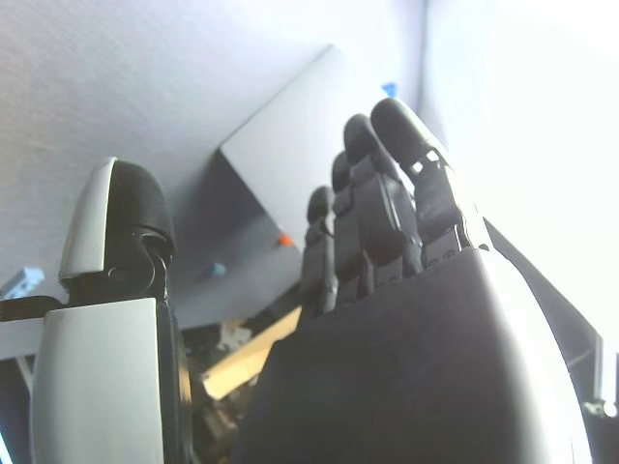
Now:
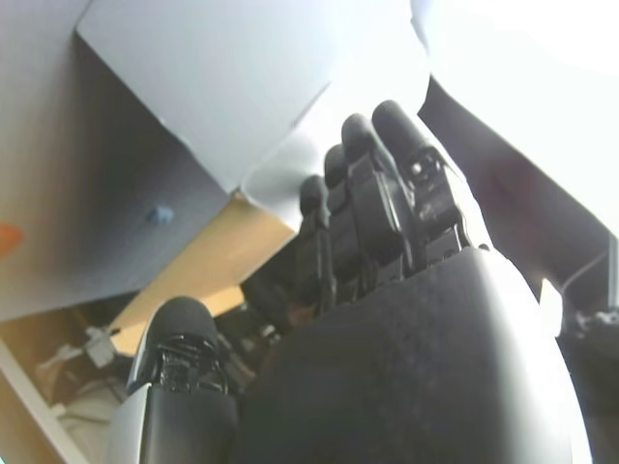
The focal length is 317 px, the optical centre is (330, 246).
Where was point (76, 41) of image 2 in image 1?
[217, 155]
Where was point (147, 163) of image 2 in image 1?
[224, 231]
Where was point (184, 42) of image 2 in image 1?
[305, 176]
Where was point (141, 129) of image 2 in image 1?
[231, 208]
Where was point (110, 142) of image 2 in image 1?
[208, 216]
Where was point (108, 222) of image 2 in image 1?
[179, 274]
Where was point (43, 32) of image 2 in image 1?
[199, 149]
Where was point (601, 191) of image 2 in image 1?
[591, 294]
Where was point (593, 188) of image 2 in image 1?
[585, 290]
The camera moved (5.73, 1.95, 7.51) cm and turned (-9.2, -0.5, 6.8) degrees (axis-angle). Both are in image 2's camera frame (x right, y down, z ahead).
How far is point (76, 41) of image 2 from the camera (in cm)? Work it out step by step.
In image 1: (217, 155)
Lens distortion: too large to triangulate
Estimated depth ≈ 21.5 cm
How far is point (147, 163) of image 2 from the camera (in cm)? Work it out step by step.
In image 1: (224, 231)
Lens distortion: small
With the camera's turn undone = (224, 231) rotated by (9.2, 0.5, -6.8) degrees = (221, 192)
Parallax in x = 221 − 147 = 74 px
Pixels from centre = 221 − 330 = -109 px
Depth = (focal length × move right − pixels from centre × move ahead) ÷ parallax = (317 × 5.73 − (-109) × 7.51) ÷ 74 = (1816.41 − (-818.59)) ÷ 74 = 2635 ÷ 74 = 35.6 cm
